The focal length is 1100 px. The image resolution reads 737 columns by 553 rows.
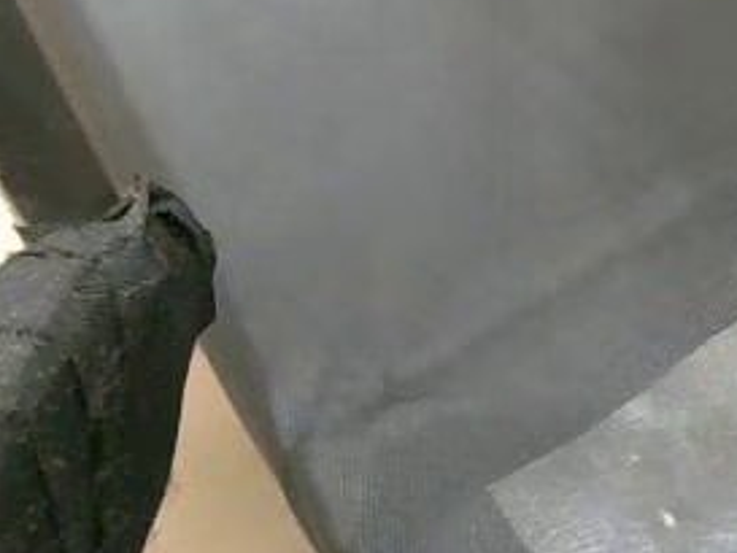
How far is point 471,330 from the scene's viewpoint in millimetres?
210

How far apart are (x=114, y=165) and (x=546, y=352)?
0.365ft

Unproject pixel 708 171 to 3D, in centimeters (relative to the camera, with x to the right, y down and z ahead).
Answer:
(7.0, -2.1, 22.0)

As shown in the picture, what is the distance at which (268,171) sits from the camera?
24.2cm

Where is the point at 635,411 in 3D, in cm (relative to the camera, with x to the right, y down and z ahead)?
(4.7, 2.3, 19.3)

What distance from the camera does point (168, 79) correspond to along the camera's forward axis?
26.3 centimetres

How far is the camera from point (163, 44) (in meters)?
0.271

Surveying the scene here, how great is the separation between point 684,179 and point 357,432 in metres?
0.083

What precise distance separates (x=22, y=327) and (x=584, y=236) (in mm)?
154

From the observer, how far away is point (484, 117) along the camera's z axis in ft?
0.787

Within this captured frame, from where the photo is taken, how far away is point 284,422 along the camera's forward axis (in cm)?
20.8

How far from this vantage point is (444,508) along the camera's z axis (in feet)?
0.630

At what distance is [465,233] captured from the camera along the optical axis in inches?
8.78

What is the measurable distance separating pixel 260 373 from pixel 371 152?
0.056 meters

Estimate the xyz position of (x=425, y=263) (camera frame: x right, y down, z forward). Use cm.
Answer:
(1.2, -0.3, 22.1)

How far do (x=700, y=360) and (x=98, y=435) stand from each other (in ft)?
0.456

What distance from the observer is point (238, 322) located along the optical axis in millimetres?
221

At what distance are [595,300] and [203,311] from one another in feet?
0.382
